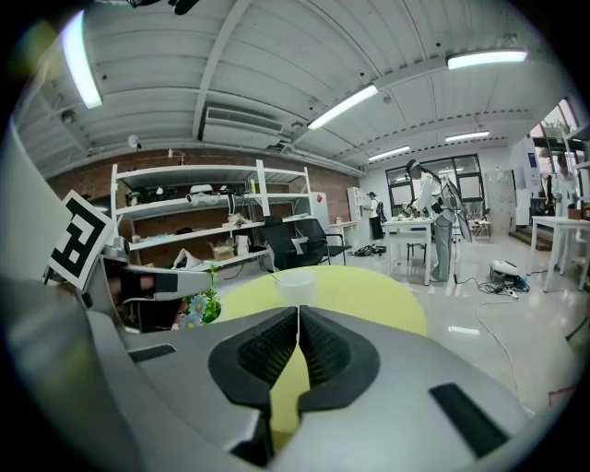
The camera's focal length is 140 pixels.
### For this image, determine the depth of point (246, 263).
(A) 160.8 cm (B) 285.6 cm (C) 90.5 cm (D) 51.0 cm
(B)

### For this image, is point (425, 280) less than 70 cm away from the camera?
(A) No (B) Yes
(A)

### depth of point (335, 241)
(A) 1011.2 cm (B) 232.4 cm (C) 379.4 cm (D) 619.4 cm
(C)

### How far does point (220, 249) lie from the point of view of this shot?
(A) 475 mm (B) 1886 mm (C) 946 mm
(B)

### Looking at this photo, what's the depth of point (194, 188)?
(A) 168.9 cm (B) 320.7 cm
(A)

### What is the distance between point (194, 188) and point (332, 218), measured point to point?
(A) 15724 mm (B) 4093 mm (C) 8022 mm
(B)

